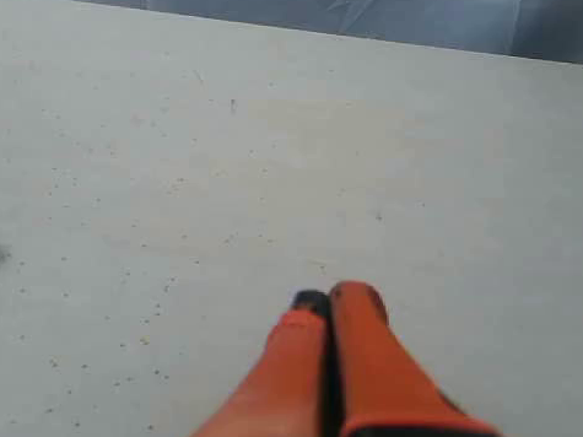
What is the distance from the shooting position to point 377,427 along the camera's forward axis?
0.241ft

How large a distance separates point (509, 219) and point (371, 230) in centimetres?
10.3

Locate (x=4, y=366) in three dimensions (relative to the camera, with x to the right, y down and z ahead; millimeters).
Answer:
(-136, 70, 305)

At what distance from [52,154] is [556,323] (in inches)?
13.78

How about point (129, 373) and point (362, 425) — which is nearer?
point (362, 425)

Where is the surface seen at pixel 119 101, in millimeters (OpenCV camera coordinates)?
(-140, -96, 500)

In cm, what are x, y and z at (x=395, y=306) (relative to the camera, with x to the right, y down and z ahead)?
(6.0, 5.0, 35.0)

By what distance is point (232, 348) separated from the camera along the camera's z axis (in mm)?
321

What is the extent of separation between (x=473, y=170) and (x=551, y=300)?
0.440ft

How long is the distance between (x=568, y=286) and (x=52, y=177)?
34.2 cm

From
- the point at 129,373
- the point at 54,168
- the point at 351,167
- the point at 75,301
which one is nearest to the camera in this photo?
the point at 129,373

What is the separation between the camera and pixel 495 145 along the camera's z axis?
49.6 cm

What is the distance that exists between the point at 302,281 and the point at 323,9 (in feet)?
1.589

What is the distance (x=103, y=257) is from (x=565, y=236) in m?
0.301

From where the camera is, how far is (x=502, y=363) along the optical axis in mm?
325

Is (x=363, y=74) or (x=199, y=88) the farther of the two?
(x=363, y=74)

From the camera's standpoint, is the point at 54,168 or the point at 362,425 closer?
the point at 362,425

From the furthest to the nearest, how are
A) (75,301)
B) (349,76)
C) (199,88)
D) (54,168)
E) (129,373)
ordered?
(349,76), (199,88), (54,168), (75,301), (129,373)

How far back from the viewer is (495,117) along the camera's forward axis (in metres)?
0.533

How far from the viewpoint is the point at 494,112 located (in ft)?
1.775

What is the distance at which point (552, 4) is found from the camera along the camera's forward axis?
2.284 feet

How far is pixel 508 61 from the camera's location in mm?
631

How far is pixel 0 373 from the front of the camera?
0.988ft
